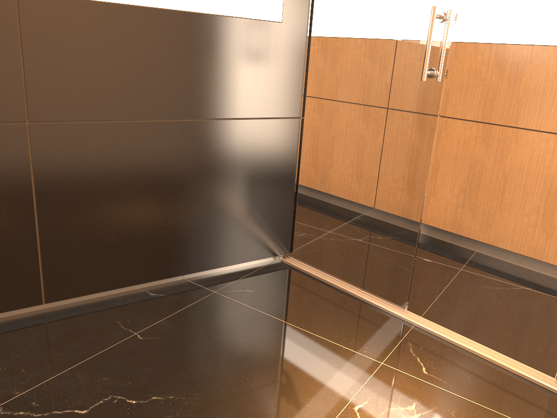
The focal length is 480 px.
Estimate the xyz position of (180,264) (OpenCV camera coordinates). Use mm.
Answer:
(-552, 313, 2712)

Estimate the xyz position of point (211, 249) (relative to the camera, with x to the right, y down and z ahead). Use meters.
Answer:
(-0.39, 0.24, 2.80)

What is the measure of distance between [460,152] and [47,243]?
273 cm

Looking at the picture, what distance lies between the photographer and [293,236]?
3.09m

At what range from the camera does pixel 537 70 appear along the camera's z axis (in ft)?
9.91

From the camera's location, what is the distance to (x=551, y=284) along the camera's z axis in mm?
3103

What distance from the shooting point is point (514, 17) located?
10.1ft

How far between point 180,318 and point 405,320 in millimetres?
1162

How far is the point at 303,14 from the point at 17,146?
1615 mm

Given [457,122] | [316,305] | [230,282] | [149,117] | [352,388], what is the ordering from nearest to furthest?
[352,388] → [149,117] → [316,305] → [230,282] → [457,122]

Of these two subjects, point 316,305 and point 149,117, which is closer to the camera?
point 149,117

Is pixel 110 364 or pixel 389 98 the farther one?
pixel 389 98

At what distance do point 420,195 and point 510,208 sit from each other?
4.08 feet

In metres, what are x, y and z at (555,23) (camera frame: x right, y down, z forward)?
(1.67, -1.12, 2.91)

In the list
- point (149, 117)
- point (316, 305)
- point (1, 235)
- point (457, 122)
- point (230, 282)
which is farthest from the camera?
point (457, 122)

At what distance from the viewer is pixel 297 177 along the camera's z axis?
2.98m

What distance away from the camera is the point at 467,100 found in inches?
132

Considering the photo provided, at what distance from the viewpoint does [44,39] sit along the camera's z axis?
2019 millimetres

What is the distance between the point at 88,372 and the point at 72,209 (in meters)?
0.76

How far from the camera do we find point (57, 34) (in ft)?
6.70

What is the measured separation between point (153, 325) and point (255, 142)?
1134 mm

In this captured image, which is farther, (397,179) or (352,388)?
(397,179)

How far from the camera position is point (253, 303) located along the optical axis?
2.60 meters
